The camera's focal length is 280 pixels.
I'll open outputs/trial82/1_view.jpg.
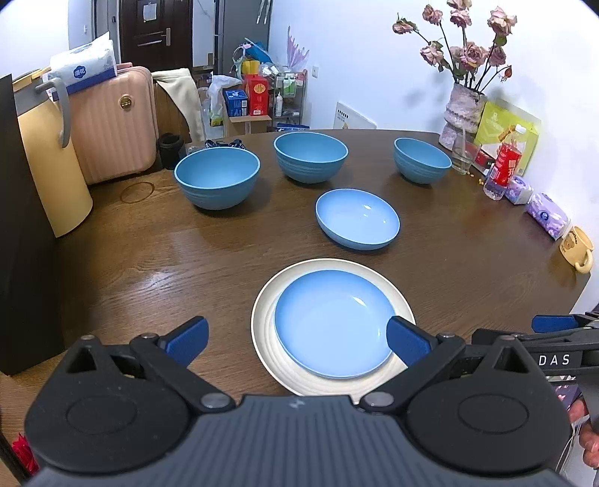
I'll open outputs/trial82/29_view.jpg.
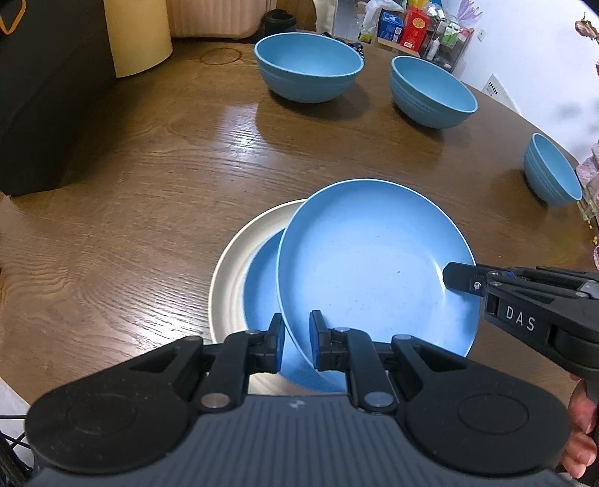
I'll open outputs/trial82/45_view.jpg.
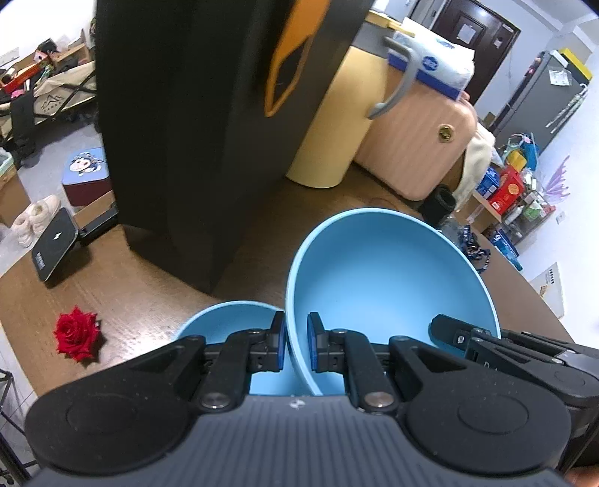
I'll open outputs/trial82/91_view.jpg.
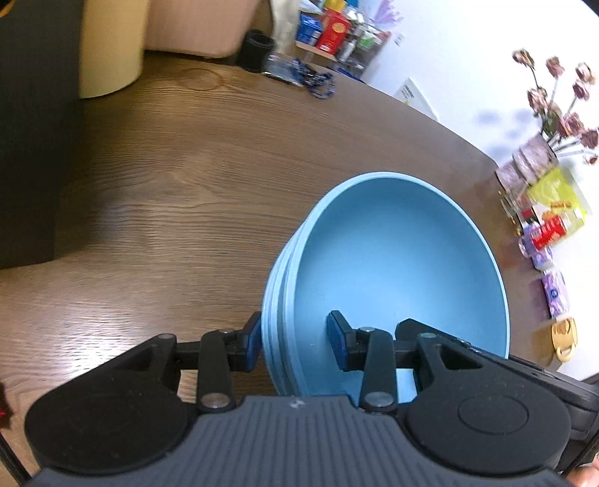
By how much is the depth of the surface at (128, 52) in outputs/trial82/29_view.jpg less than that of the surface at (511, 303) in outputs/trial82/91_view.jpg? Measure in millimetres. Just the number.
164
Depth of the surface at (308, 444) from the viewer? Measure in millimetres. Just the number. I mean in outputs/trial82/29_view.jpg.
47
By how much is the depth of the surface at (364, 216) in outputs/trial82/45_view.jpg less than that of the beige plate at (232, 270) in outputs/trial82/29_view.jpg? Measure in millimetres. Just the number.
49
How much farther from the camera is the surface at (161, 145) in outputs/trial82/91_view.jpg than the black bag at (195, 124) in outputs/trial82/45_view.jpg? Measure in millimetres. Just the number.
153
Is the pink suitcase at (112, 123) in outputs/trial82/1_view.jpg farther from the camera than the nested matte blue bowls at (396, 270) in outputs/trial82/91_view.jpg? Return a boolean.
True
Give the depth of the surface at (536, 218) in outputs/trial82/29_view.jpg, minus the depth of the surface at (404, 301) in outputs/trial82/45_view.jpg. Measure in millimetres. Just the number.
145
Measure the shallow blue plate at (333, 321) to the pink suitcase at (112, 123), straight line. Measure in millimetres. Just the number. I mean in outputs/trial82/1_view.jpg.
560
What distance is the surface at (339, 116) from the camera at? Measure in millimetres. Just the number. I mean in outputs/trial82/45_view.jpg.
378
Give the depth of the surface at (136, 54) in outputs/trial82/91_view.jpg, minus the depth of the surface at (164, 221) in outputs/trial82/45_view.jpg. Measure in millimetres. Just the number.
44
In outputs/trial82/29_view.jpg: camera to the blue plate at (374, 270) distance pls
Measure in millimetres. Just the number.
193
